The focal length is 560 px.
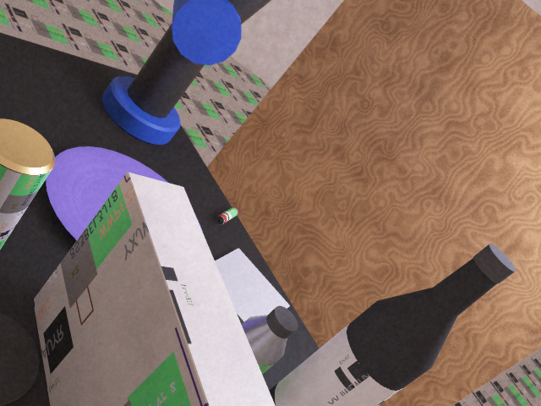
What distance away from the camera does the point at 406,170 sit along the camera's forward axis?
1.04 m

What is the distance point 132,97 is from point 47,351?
0.46 meters

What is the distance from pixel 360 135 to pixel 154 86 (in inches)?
17.75

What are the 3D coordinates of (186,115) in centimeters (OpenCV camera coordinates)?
(-43.2, -45.0, 286.0)

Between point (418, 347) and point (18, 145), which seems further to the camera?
point (418, 347)

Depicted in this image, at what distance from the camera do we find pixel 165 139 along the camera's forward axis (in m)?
0.86

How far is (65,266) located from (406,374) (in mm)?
316

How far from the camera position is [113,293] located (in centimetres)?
41.8

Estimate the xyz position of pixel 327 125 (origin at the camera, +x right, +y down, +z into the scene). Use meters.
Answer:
(0.116, -0.158, 1.151)

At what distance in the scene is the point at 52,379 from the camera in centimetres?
45.7

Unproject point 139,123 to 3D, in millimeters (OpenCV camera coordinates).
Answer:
(-193, -118, 819)

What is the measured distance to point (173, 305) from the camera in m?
0.37

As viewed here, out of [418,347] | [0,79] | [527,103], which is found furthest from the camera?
[527,103]

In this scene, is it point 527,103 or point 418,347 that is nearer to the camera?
point 418,347

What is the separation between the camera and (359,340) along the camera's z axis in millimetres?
518

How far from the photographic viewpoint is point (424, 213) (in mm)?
1013

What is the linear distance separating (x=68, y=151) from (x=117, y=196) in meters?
0.28

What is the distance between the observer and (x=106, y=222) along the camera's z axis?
0.45 meters

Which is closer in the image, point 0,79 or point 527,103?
point 0,79

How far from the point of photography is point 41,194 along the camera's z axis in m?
0.62

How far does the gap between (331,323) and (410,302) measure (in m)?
0.62

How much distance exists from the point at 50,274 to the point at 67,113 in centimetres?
29.7

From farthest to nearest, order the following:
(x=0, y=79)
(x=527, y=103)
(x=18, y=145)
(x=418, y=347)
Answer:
(x=527, y=103), (x=0, y=79), (x=418, y=347), (x=18, y=145)
